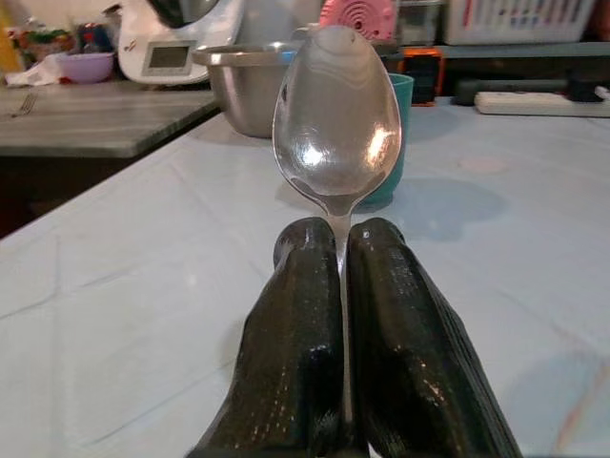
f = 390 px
<question>Please compute the straight-line distance between the spoon at pixel (336, 130) and the point at (237, 32). Give it in centimeters.</question>
<answer>85.5 cm</answer>
<question>What's the difference between how far the point at (237, 32) is and how far the spoon at pixel (336, 130) is from the camera? Give it in centimeters.</question>
<answer>74.1 cm</answer>
<question>Which has the lower depth value, the point at (499, 286) or the point at (547, 210)?</question>
<answer>The point at (499, 286)</answer>
<question>Let me know how far beyond the point at (313, 323) the point at (130, 364) sits along the viewing direction. Give it in centimeters.</question>
<answer>11.2 cm</answer>
